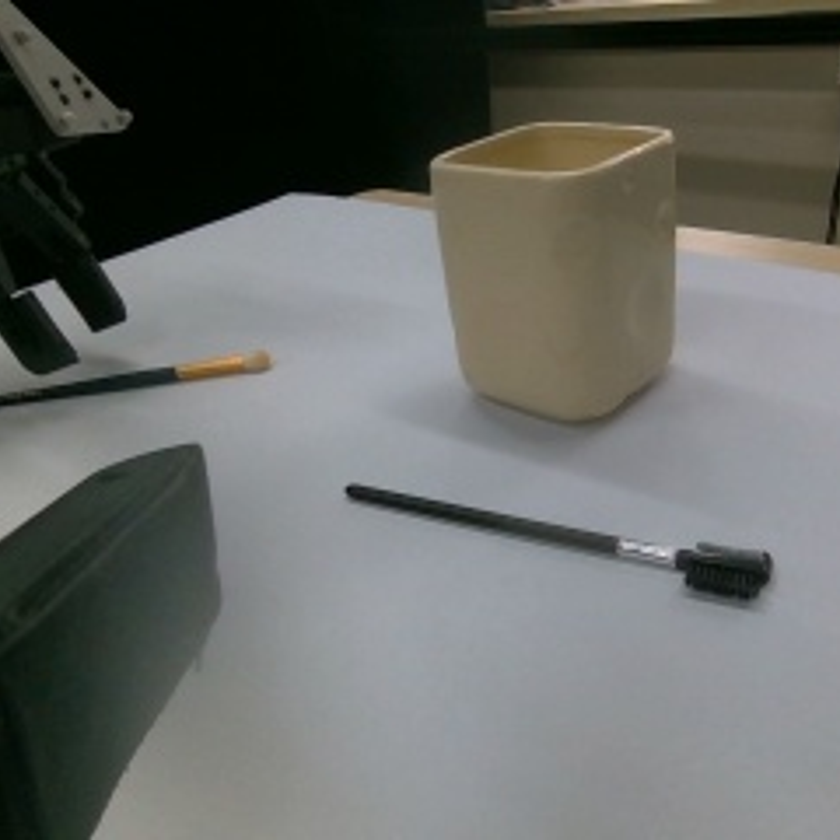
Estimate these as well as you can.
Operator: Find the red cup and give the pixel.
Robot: The camera can't see the red cup from here.
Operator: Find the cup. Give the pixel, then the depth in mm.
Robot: [561, 264], 286 millimeters
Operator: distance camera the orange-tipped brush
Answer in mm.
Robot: 409 millimeters
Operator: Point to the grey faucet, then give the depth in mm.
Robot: I don't see a grey faucet.
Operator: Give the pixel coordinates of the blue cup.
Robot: I can't tell, because I don't see any blue cup.
